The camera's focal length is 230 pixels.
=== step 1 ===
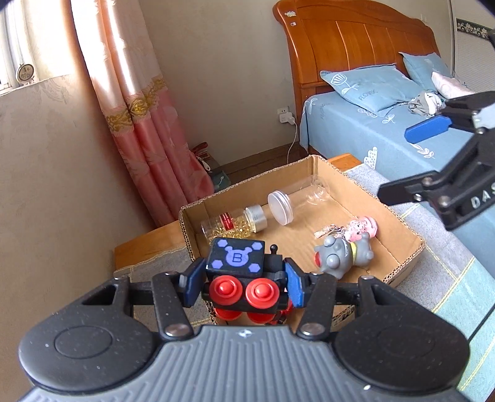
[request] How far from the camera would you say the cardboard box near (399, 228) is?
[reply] 0.247 meters
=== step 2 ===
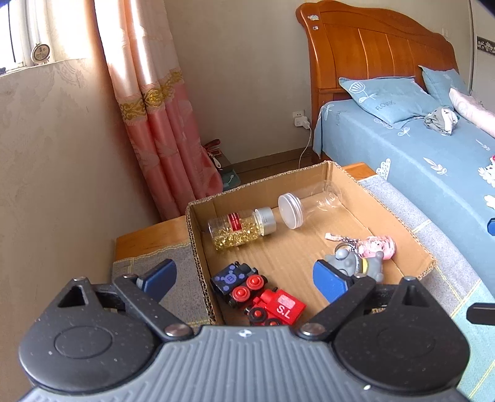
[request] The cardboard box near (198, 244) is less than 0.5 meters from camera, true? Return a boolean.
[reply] true
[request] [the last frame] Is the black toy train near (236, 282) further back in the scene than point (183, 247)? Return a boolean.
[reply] false
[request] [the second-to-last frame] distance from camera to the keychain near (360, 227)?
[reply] 0.281 meters
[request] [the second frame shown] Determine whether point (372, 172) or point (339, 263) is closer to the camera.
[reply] point (339, 263)
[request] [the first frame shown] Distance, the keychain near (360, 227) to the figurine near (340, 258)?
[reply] 0.062 meters
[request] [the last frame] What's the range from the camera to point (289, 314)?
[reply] 0.217 meters
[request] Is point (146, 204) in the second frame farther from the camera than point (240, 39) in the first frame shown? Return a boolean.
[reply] false
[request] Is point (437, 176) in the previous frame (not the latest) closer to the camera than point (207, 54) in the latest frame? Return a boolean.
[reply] true
